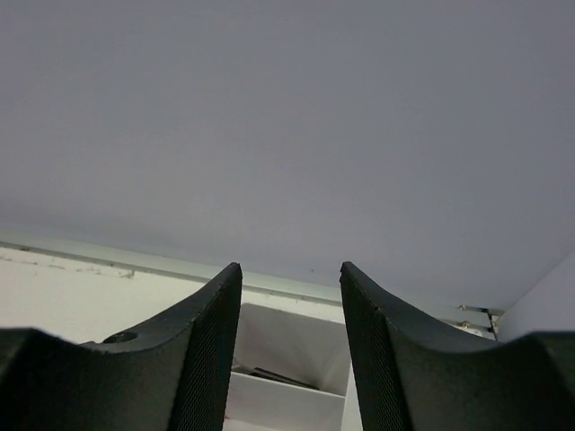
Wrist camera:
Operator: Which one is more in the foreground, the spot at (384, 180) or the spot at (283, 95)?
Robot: spot at (283, 95)
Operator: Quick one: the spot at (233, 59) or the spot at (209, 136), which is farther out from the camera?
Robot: spot at (209, 136)
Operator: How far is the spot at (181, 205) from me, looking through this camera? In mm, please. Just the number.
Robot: 401
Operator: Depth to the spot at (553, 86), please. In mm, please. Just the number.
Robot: 273
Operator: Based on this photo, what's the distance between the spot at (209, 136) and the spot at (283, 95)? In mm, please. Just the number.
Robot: 84
